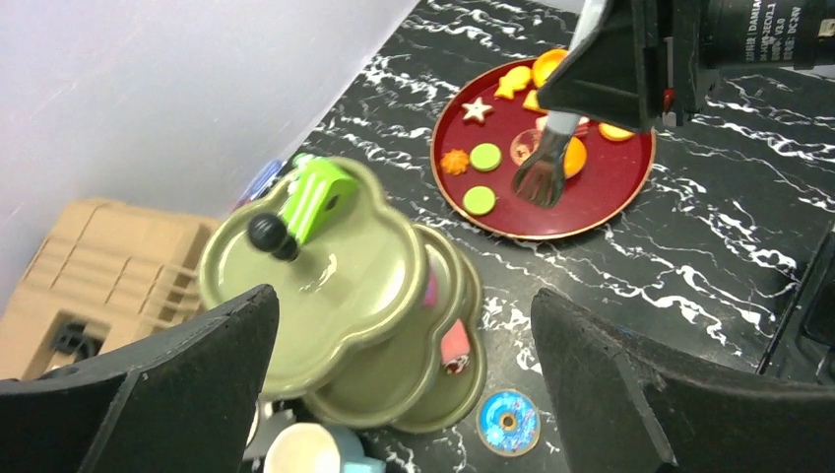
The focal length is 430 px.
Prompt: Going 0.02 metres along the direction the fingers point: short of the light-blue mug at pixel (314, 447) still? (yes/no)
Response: Yes.

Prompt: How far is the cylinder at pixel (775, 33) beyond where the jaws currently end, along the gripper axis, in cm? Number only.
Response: 9.9

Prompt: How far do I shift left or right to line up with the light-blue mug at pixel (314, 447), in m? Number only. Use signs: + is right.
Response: -0.094

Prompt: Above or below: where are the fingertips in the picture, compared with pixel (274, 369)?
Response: Above.

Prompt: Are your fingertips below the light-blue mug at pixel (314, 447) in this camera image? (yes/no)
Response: No.

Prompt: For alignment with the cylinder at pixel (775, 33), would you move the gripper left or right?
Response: right

